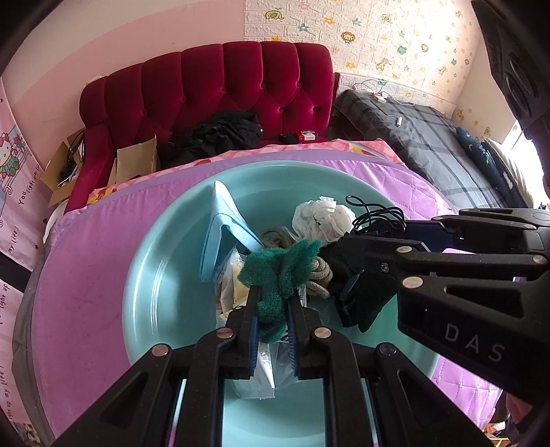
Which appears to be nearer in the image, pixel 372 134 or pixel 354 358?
pixel 354 358

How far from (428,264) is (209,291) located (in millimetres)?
201

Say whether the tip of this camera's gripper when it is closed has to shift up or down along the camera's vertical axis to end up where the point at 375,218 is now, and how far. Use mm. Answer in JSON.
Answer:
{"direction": "up", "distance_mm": 48}

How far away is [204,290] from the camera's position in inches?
8.30

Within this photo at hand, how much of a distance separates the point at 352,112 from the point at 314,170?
3.598 ft

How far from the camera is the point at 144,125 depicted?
717 millimetres

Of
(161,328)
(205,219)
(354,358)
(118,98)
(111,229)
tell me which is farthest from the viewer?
(118,98)

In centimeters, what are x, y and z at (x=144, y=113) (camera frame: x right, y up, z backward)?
(-55.7, 54.6, -68.5)

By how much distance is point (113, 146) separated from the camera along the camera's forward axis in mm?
710

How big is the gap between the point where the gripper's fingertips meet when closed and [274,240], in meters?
0.094

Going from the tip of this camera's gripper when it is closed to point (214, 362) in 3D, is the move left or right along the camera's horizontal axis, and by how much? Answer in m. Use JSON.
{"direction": "left", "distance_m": 0.019}

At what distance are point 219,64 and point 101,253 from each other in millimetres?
876

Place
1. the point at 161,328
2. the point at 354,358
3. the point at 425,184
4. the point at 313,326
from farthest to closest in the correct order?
the point at 425,184 → the point at 161,328 → the point at 313,326 → the point at 354,358

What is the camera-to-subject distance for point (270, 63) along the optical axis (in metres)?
0.711

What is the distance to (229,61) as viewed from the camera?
0.665 m

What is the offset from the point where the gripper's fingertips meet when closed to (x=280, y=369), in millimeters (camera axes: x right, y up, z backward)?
(8, -73, -19)

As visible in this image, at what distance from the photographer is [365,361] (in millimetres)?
66

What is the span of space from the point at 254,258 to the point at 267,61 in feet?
3.234

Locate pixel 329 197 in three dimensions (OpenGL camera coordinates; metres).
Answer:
(0.055, 0.038, -0.192)

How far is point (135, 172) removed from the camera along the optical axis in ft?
2.409

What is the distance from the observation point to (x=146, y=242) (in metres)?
0.155

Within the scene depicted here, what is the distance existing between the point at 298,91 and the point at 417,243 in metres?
1.035

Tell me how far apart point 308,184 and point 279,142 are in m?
0.849

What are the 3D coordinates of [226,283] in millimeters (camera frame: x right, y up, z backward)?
(-39, -39, -175)

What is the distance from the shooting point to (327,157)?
35.3 centimetres

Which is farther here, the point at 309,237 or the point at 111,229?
the point at 111,229

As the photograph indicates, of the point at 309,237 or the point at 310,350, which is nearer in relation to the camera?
the point at 310,350
